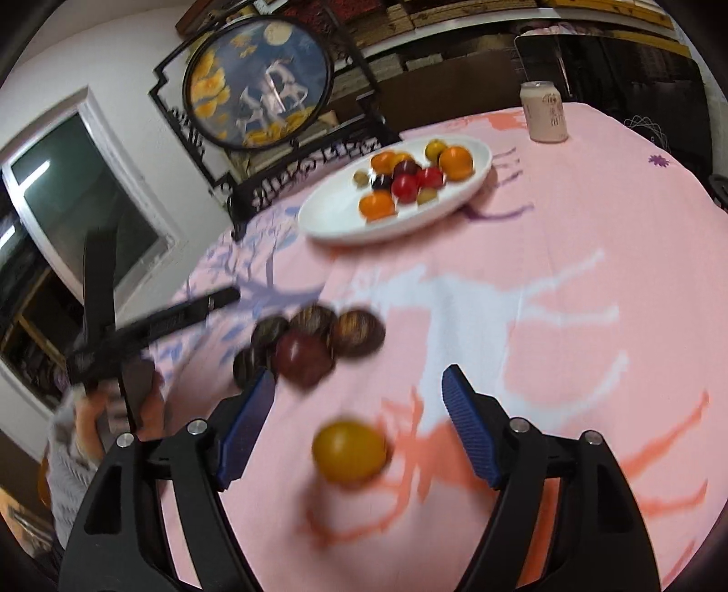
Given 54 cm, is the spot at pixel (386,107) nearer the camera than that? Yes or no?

No.

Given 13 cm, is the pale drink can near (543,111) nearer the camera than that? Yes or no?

No.

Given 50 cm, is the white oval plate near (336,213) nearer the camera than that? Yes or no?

Yes.

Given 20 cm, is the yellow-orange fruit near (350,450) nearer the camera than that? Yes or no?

Yes.

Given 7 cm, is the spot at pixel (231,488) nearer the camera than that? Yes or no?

No.

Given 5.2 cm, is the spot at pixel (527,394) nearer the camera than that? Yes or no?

No.

